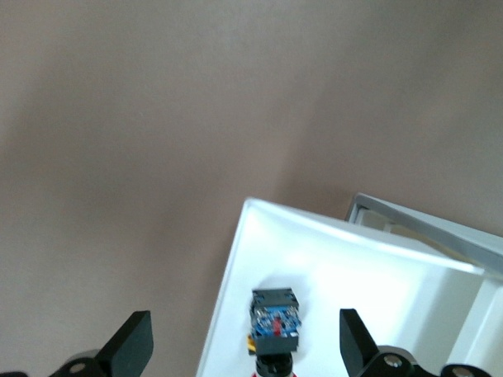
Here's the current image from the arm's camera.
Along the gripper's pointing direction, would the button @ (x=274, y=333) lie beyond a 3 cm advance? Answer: yes
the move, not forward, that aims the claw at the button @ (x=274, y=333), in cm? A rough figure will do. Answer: 2 cm right, 5 cm down
